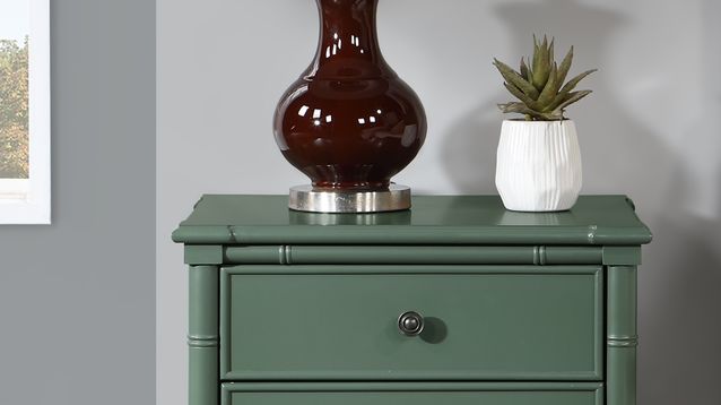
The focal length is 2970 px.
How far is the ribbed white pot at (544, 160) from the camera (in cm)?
370.9
